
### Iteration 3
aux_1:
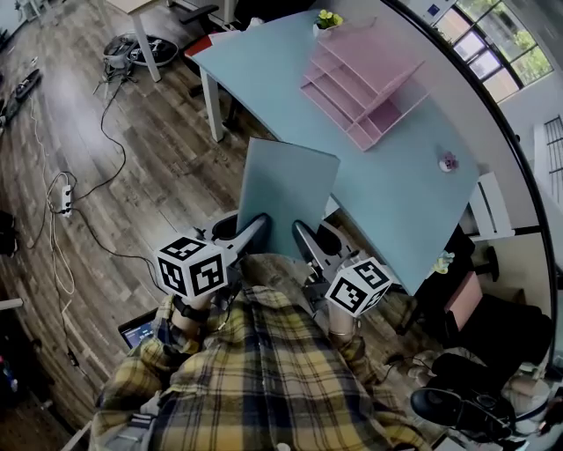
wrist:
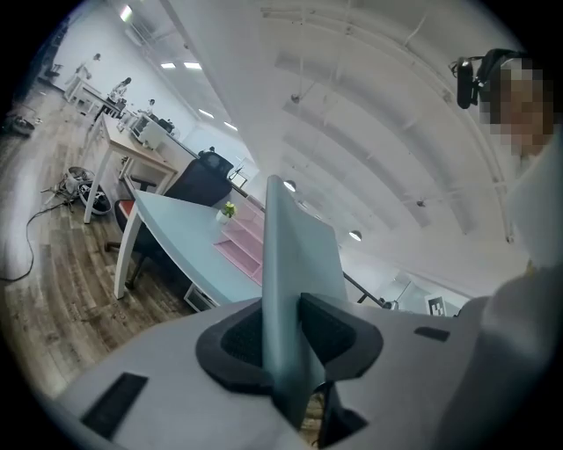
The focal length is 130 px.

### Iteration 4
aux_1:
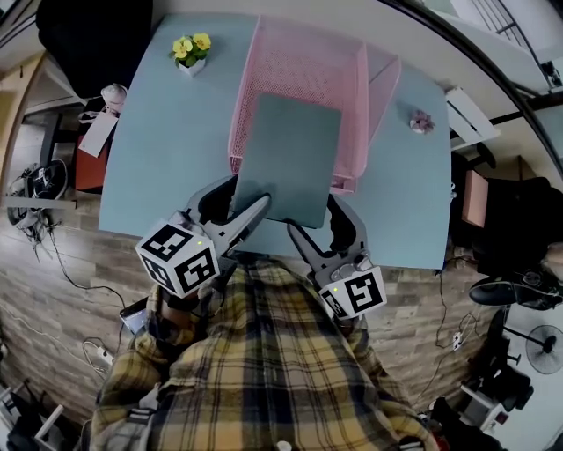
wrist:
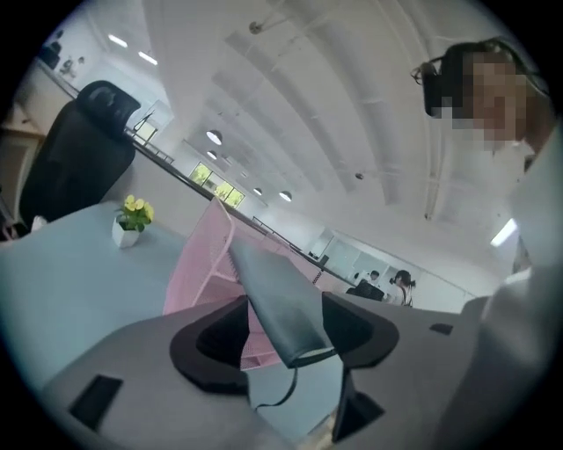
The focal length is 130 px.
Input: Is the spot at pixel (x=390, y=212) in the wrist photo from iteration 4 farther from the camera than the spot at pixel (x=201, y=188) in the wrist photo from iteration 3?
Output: yes
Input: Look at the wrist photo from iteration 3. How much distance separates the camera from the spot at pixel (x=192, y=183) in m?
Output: 1.0 m
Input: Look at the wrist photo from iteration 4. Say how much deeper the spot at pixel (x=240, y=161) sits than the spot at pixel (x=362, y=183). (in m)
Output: 1.9 m
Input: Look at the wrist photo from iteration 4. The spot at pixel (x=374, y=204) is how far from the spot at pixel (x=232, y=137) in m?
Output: 5.2 m
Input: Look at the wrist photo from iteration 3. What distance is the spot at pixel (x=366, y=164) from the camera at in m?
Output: 2.9 m
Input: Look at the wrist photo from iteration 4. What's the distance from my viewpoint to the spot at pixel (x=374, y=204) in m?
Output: 3.4 m
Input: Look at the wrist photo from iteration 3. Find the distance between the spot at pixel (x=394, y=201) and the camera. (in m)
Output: 3.1 m
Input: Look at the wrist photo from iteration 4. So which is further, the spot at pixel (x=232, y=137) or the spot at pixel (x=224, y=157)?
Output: the spot at pixel (x=224, y=157)
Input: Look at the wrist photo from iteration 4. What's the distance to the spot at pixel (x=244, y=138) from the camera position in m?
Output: 4.0 m
